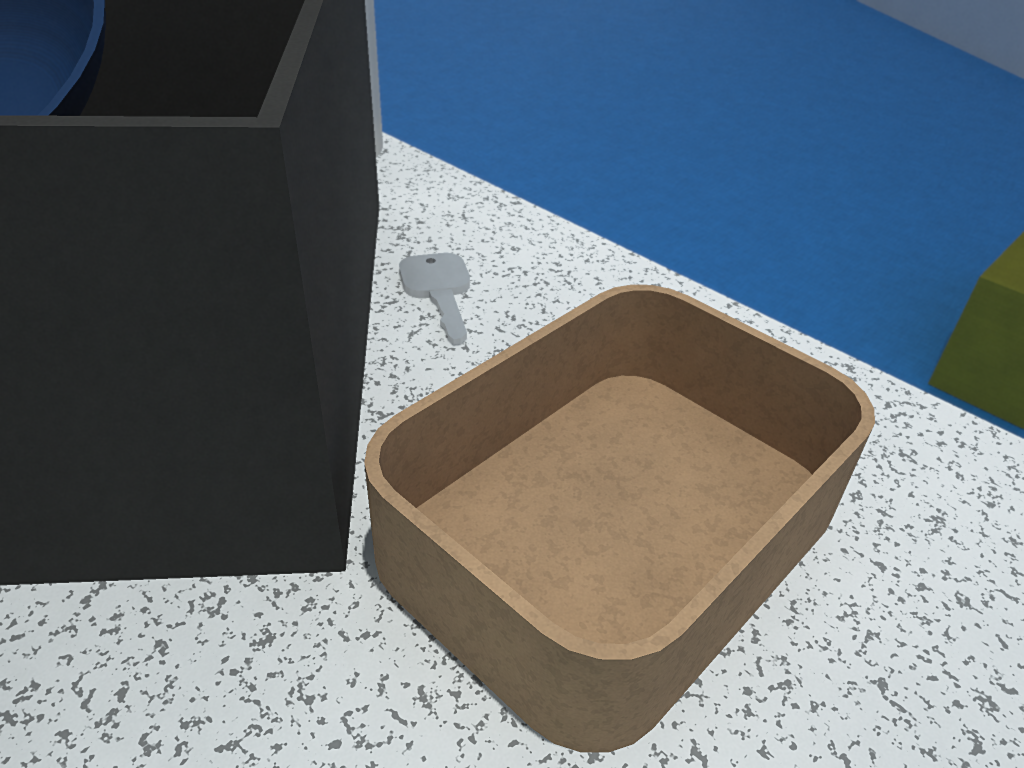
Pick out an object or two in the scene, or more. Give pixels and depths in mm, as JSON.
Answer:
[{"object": "tray", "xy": [610, 504], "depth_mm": 230}]

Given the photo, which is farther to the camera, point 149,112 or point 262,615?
point 149,112

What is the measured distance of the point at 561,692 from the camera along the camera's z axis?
16.5 cm

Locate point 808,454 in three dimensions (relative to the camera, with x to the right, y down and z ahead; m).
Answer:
(0.088, 0.021, 0.241)

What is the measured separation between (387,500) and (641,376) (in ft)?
0.39

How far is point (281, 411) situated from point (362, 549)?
0.06 metres

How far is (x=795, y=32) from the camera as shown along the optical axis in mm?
3284

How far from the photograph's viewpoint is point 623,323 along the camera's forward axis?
25.9 centimetres

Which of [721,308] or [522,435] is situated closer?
[522,435]

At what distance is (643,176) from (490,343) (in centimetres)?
203.5

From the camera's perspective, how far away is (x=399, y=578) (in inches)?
7.78

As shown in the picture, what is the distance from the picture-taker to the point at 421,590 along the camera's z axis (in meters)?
0.19

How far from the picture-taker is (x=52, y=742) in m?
0.17

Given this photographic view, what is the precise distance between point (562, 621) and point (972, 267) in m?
2.05

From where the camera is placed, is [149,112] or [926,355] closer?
[149,112]

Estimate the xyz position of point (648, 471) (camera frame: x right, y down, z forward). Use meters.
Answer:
(0.040, 0.026, 0.240)

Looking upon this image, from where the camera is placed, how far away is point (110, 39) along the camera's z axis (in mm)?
306

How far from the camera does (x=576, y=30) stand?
10.460ft
